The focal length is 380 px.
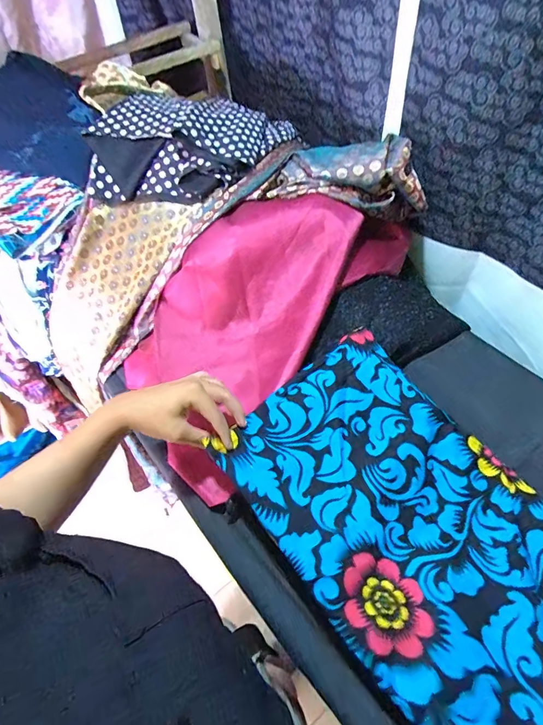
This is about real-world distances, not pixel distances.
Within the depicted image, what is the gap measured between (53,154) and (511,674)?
0.856 metres

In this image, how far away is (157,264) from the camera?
583 mm

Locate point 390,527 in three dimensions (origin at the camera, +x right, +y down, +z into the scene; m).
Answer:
(0.123, 0.170, 0.391)

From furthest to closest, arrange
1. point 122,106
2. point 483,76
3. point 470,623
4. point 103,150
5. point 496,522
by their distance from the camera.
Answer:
1. point 122,106
2. point 103,150
3. point 483,76
4. point 496,522
5. point 470,623

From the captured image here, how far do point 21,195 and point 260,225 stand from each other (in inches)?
14.59

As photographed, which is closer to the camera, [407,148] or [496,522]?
[496,522]

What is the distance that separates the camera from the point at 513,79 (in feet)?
1.694

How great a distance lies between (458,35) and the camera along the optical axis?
529 millimetres

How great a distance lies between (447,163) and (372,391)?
453 millimetres

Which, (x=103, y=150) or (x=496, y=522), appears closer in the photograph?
(x=496, y=522)

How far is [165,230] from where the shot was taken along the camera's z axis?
0.596m

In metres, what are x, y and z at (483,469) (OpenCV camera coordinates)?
(0.238, 0.121, 0.428)

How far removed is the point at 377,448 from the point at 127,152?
1.905 ft

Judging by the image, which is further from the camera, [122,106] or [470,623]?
[122,106]

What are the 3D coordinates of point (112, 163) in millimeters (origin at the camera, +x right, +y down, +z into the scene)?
(-251, -315, 601)

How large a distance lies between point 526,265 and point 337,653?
25.77 inches

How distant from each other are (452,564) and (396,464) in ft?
0.346

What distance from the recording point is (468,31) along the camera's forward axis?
518mm

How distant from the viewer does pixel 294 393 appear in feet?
1.479

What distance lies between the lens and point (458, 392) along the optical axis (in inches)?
20.90

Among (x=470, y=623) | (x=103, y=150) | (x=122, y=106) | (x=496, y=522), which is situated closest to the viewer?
(x=470, y=623)

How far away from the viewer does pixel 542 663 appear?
1.057 feet

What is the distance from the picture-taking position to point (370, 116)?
69.9 cm
